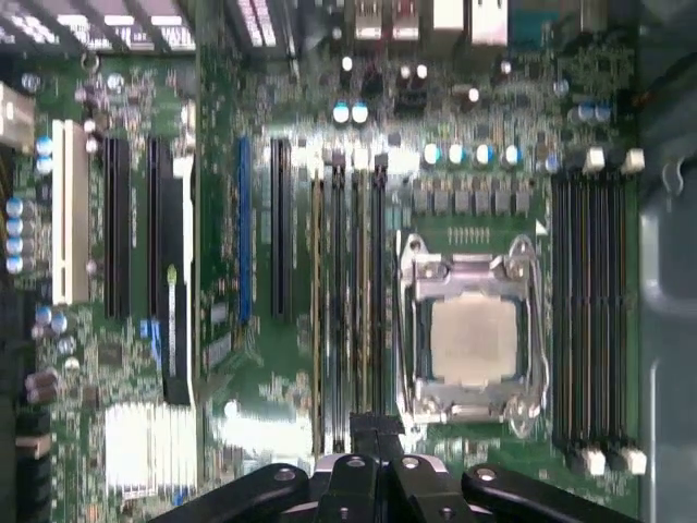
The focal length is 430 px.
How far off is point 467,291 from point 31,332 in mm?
214

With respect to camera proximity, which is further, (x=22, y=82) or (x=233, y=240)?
(x=22, y=82)

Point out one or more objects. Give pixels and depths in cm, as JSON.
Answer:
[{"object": "processor socket", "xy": [472, 339], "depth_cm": 21.4}, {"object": "slot bank", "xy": [349, 295], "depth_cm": 21.8}]

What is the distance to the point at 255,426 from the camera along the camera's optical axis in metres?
0.218

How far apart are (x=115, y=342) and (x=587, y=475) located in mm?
252

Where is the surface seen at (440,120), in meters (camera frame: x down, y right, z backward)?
(-0.076, 0.048, -0.222)

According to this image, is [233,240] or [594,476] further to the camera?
[594,476]

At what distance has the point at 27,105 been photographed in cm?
20.8

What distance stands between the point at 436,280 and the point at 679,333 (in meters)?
0.117

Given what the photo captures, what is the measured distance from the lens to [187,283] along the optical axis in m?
0.149

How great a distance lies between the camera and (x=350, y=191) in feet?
0.710

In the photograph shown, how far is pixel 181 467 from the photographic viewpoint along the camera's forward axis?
209 millimetres

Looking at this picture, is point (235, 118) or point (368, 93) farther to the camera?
point (368, 93)

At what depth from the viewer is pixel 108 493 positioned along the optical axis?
215 millimetres

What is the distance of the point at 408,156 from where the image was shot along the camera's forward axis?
22.1 cm

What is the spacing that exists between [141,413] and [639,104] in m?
0.294

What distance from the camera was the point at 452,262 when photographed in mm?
218

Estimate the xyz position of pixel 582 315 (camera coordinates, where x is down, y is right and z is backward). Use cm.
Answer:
(2.4, 12.1, -22.1)
